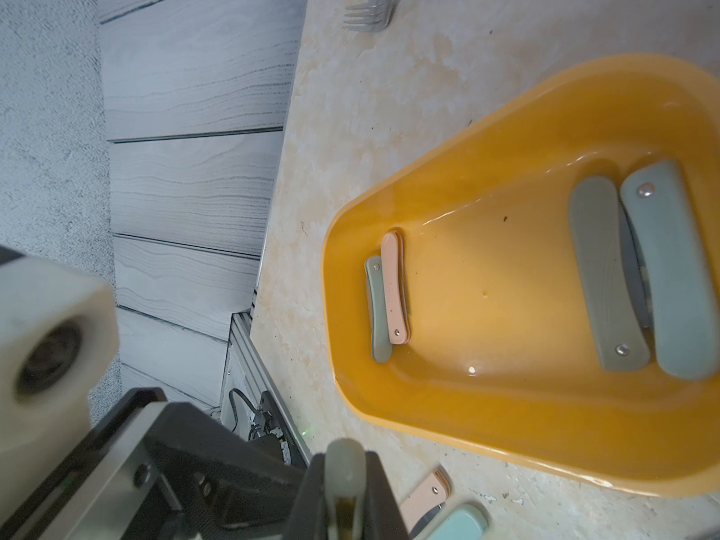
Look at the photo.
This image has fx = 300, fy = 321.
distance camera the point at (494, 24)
0.232 meters
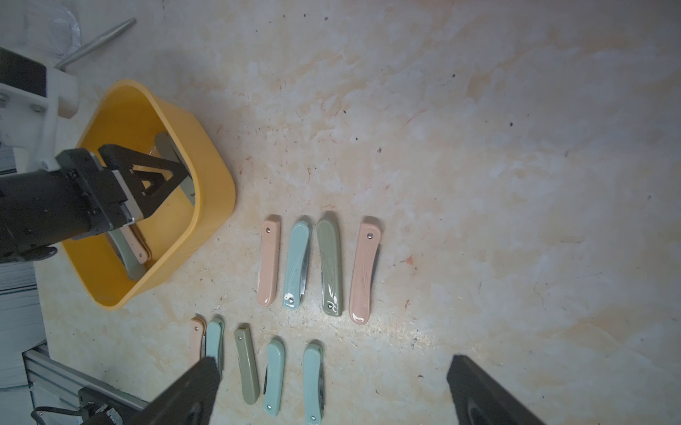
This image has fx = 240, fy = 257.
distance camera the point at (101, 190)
0.196 meters
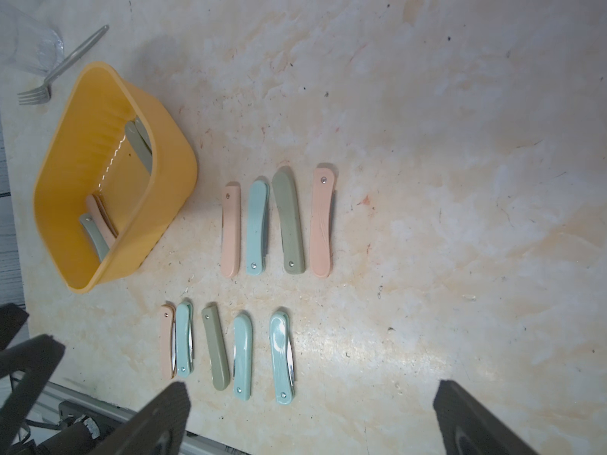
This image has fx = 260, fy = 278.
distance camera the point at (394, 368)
0.230 meters
